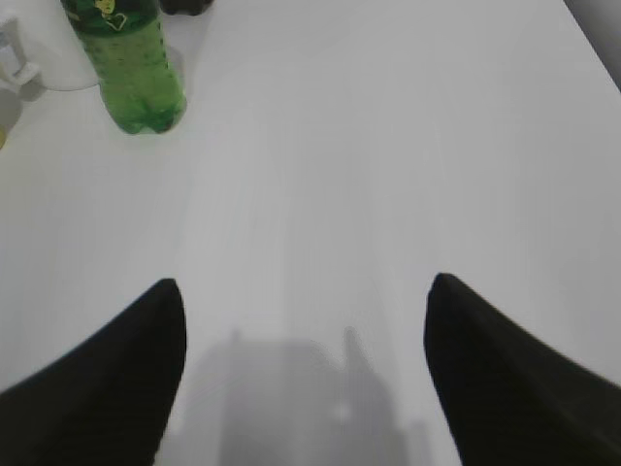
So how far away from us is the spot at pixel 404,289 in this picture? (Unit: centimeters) 27.4cm
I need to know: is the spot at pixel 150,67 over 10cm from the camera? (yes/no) Yes
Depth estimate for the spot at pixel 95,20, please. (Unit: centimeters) 25.9cm
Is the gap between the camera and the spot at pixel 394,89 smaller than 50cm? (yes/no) Yes
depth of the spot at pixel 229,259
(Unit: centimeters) 28.5cm
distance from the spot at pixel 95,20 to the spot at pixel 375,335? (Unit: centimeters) 22.8cm
